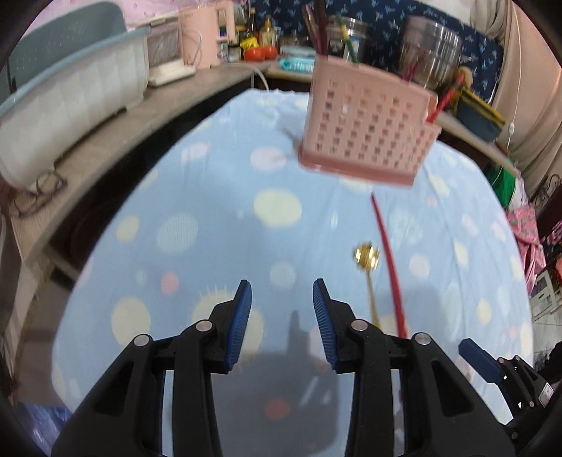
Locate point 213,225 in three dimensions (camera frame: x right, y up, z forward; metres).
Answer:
(-0.071, 0.003, 0.217)

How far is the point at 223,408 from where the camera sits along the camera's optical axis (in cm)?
11.9

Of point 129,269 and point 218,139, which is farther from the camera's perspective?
point 218,139

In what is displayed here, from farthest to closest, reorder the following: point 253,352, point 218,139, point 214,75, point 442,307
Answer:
point 214,75 → point 218,139 → point 442,307 → point 253,352

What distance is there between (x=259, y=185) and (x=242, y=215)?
48 millimetres

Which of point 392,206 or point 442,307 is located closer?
point 442,307

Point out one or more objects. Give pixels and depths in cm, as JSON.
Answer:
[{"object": "red chopstick", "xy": [393, 273], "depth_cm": 19.9}, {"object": "basket", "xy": [365, 126], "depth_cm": 22.4}, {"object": "gold spoon", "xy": [368, 277], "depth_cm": 19.6}, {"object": "dotted cloth", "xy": [196, 225], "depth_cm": 21.5}]

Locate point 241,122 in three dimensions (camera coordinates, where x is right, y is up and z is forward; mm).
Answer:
(-71, 188, 347)

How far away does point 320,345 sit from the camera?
0.157m

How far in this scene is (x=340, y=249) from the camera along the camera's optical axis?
0.212 meters

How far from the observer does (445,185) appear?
30.9 centimetres

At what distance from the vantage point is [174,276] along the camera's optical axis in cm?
18.0

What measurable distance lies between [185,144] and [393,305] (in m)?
0.354

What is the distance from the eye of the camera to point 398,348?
0.218ft

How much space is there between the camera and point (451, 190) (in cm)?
30.2

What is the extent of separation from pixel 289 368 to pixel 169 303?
11.6 cm

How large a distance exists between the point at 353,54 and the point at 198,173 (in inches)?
10.14

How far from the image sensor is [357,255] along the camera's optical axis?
20.5 cm
